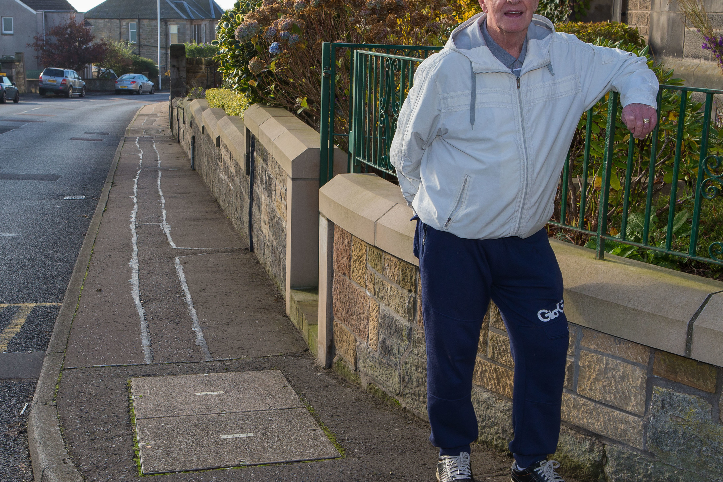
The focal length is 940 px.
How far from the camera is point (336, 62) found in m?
7.89

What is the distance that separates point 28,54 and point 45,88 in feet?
68.4

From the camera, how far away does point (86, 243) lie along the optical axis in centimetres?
969

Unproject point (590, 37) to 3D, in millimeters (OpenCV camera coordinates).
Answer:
(2086, -1860, 8646)

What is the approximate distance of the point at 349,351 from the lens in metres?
5.39

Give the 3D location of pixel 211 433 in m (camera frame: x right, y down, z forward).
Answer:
(-0.74, 0.94, 4.58)

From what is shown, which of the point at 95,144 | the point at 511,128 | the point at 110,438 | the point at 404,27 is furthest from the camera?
the point at 95,144

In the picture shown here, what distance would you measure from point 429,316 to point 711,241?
1347 mm

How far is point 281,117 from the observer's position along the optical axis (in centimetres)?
840

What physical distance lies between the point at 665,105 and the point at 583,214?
0.77m

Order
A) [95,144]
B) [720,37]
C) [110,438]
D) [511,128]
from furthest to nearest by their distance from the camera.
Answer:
[95,144] > [720,37] > [110,438] > [511,128]

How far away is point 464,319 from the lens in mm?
3711

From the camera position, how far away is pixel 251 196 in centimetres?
899

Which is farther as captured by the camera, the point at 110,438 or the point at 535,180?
the point at 110,438

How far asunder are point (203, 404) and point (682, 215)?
259cm

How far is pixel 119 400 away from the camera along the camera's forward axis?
5067mm

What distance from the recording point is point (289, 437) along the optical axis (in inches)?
179

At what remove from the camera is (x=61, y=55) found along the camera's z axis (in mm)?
70868

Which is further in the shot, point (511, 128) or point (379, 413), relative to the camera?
point (379, 413)

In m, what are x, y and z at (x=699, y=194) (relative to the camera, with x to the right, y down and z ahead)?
(1.33, -0.18, 3.73)

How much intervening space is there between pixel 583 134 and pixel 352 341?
171cm

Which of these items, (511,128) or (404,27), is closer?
(511,128)

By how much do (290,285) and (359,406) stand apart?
74.6 inches
